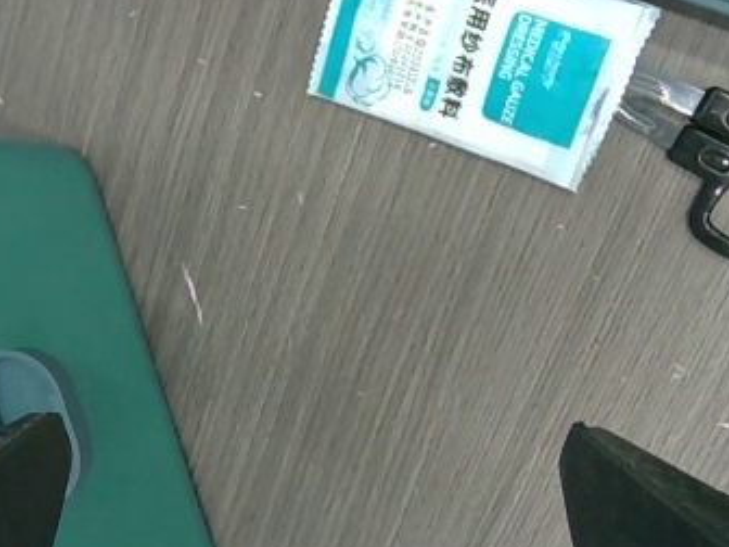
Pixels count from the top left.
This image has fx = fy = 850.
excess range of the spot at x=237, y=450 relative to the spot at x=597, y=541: 215 millimeters
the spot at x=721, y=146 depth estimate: 272 millimeters
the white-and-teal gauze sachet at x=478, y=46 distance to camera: 284 millimeters
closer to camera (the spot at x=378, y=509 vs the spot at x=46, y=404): the spot at x=46, y=404
